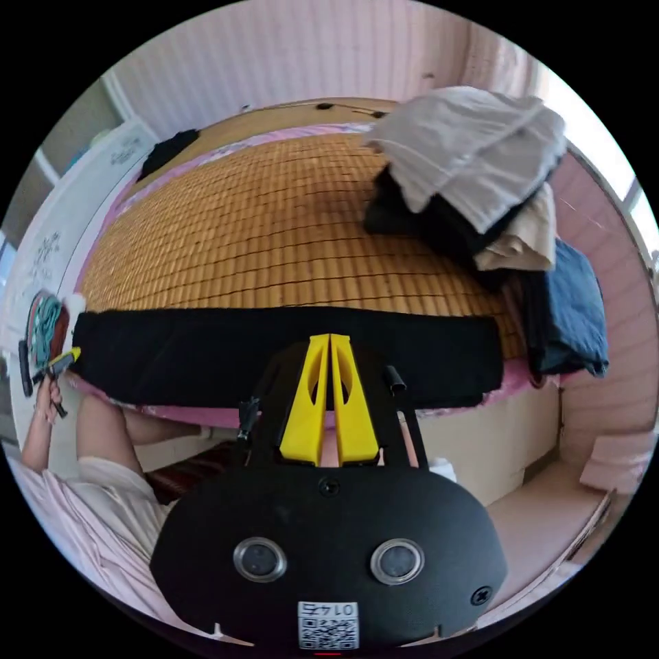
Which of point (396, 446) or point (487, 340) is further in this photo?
point (487, 340)

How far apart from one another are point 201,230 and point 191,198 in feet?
0.78

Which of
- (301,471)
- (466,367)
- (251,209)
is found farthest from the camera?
(251,209)

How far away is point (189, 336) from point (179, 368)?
0.06m

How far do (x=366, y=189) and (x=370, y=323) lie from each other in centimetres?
36.8

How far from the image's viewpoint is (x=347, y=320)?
0.977 feet

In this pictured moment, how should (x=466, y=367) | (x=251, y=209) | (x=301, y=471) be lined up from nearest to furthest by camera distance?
(x=301, y=471) → (x=466, y=367) → (x=251, y=209)

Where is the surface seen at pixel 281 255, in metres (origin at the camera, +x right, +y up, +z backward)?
(-0.095, 0.158, -0.349)

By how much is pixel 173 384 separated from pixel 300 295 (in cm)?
28.8

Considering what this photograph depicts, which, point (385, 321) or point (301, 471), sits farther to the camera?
point (385, 321)

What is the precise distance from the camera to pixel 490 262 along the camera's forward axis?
0.865ft

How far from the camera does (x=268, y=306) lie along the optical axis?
31.9 cm

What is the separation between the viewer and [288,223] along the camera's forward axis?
1.225ft

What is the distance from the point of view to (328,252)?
0.35m

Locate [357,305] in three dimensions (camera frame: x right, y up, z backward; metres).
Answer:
(0.046, 0.053, -0.318)

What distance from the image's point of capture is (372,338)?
0.955 ft

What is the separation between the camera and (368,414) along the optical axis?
70 mm

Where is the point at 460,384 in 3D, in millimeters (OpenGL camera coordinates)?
(218, -80, -271)

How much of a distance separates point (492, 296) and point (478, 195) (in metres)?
0.22

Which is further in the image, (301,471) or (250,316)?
(250,316)

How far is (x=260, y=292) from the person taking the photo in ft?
1.08

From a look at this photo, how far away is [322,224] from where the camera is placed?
1.210 ft

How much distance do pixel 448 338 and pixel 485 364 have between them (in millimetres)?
94
